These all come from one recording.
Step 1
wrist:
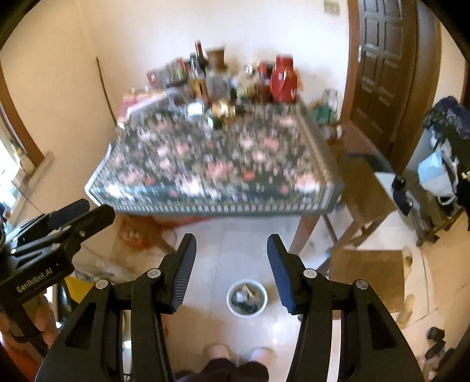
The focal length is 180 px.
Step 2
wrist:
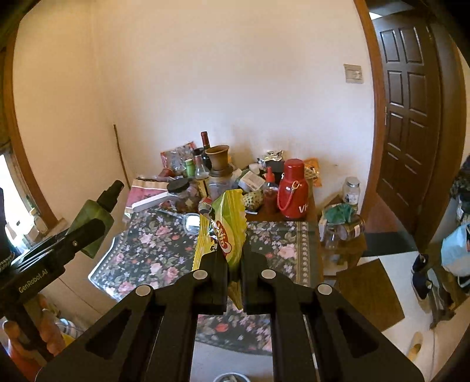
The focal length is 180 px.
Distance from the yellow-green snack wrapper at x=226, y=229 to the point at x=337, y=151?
~83.8 cm
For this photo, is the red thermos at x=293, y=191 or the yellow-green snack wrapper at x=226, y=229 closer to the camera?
the yellow-green snack wrapper
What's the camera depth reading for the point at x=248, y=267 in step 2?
~8.3 cm
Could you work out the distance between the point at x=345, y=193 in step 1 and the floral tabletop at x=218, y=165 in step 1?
~56.2 cm
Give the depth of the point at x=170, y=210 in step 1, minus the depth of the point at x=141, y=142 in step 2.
-51.9 cm
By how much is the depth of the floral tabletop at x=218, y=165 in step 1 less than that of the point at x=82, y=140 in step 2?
34.6 cm
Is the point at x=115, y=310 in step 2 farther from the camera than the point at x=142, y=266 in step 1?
no
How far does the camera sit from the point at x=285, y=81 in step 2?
~63.0 cm
